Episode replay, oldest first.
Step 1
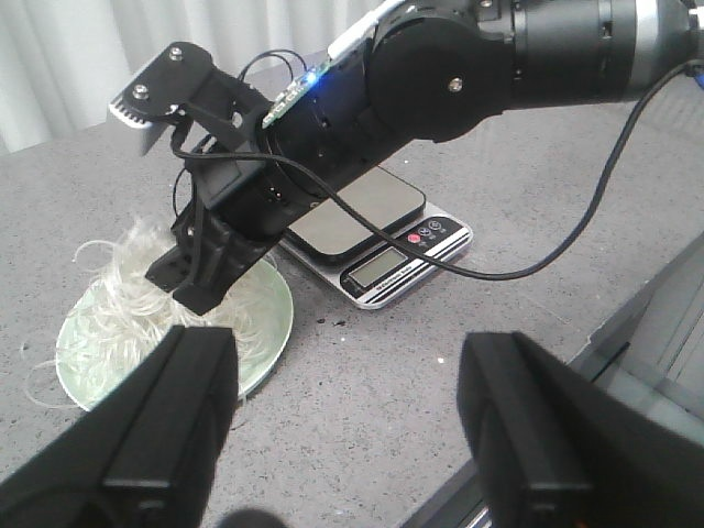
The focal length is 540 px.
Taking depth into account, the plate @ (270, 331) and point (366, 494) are five inches apart.
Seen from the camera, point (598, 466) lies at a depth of three inches.
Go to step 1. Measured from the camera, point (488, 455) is four inches away.
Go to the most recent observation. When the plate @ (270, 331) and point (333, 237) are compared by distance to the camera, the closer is the plate @ (270, 331).
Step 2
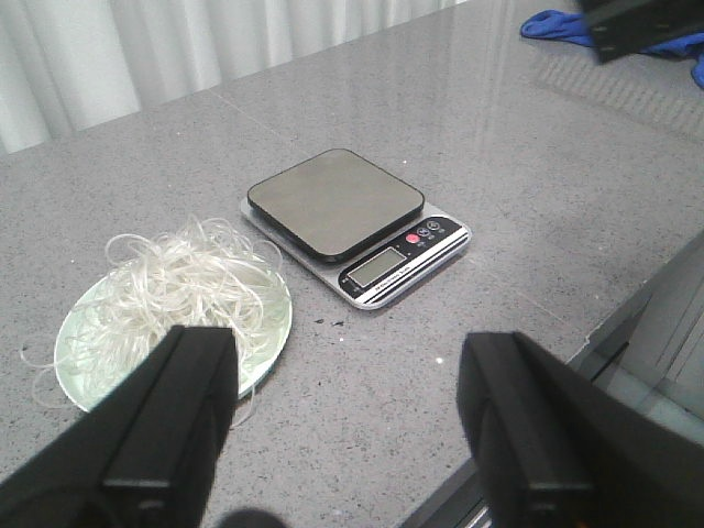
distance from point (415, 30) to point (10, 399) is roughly thirty-three inches
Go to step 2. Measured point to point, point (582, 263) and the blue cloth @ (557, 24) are twenty-three inches apart.
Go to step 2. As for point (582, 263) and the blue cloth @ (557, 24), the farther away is the blue cloth @ (557, 24).
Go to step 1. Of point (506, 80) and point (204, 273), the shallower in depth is point (506, 80).
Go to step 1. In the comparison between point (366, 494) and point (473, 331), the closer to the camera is point (366, 494).
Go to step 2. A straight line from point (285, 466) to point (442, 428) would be four inches long.
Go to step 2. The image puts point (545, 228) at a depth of twenty-two inches.
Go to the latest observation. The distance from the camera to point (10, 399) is sixteen inches.
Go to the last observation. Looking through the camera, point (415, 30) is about thirty-nine inches away.
